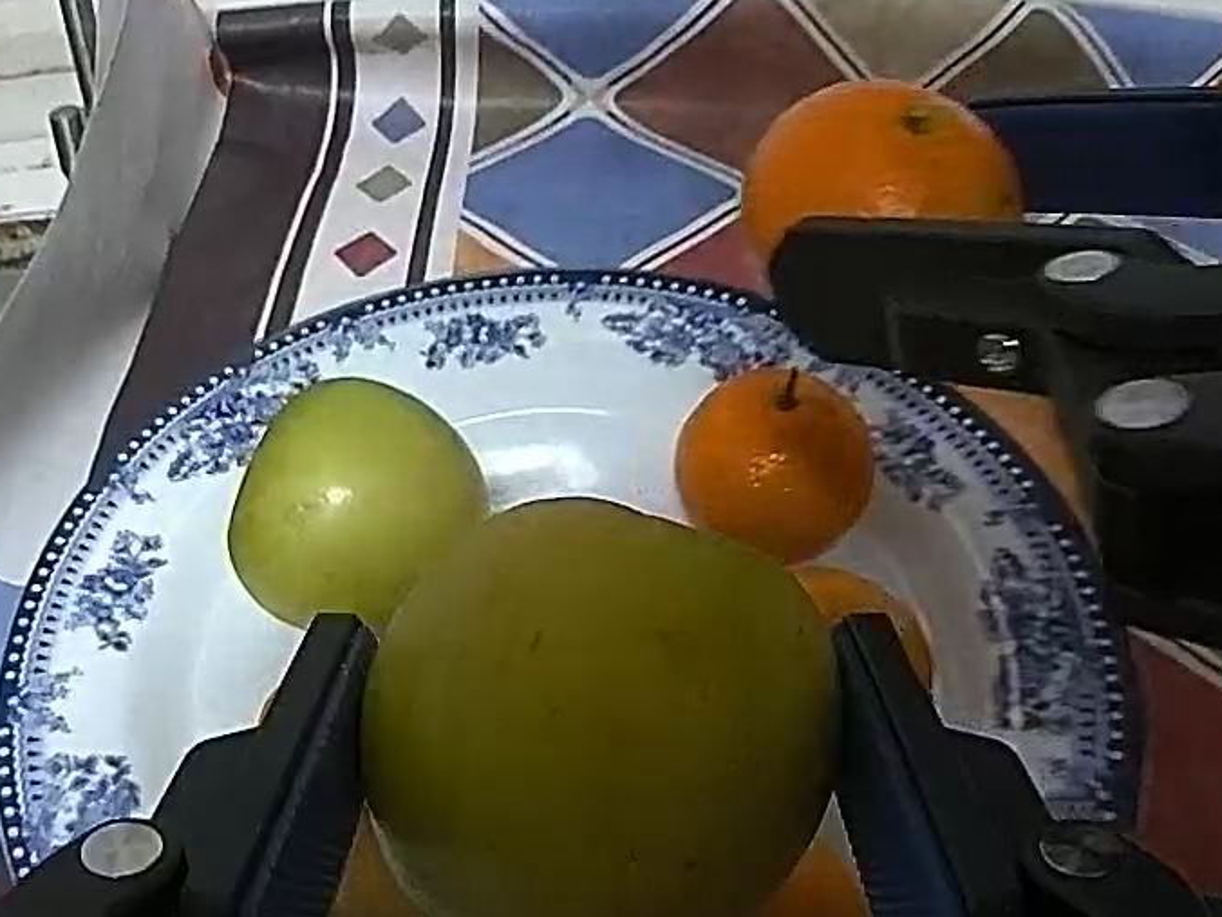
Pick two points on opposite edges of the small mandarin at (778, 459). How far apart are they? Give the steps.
Real size ≈ 4.1 cm
Opposite edges: (684, 421), (870, 497)
Apparent size = √((870 − 684)² + (497 − 421)²) = 201 px
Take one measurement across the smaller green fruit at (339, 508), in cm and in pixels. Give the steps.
Real size ≈ 4.7 cm
Opposite edges: (256, 600), (430, 409)
Apparent size = √((430 − 256)² + (600 − 409)²) = 258 px
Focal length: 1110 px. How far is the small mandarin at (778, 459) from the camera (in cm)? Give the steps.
Distance from the camera = focal length × real size / apparent size = 1110 × 4.1 / 201 = 22.6 cm
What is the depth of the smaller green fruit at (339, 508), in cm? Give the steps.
Distance from the camera = focal length × real size / apparent size = 1110 × 4.7 / 258 = 20.2 cm
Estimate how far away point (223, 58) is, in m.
0.36
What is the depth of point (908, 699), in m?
0.10
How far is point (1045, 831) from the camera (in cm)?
7.4
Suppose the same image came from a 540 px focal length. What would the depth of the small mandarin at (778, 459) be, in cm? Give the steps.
Distance from the camera = focal length × real size / apparent size = 540 × 4.1 / 201 = 11.0 cm
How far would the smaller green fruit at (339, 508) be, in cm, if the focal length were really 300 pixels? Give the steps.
Distance from the camera = focal length × real size / apparent size = 300 × 4.7 / 258 = 5.5 cm
